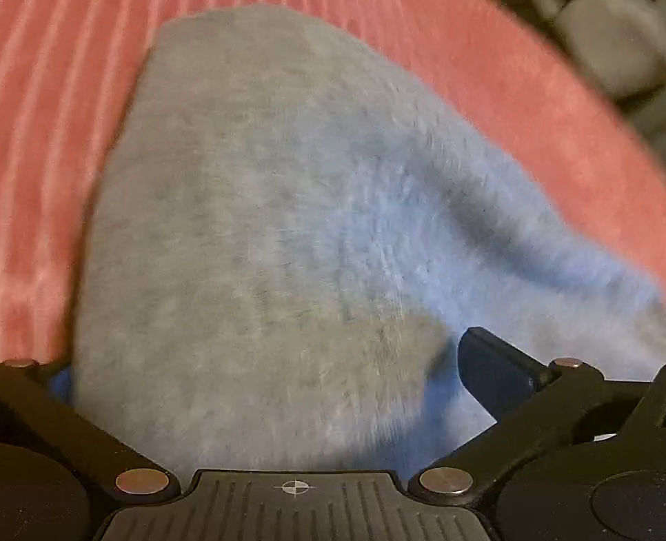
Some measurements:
[request] Which of these two is further from the camera: point (x=354, y=497), point (x=650, y=122)?
[reply] point (x=650, y=122)
[request] Can you see whether point (x=432, y=527) or point (x=627, y=17) is farther from the camera?
[reply] point (x=627, y=17)
[request] Guess how far point (x=125, y=479) is from the lens. I need it in millimetres.
[reply] 63 mm
[request] which of point (x=587, y=4) and point (x=502, y=440) does the camera see from farther away
[reply] point (x=587, y=4)
[request] Could you work out the distance between point (x=587, y=4) and point (x=432, y=527)? I need it in millimetres.
[reply] 1727 mm
[request] What's the distance between point (x=502, y=440) and point (x=627, y=17)? I need it in millimetres.
[reply] 1669 mm
[request] Measure point (x=650, y=122) to point (x=125, y=479), straight line. I need it in millimetres.
[reply] 2099 mm
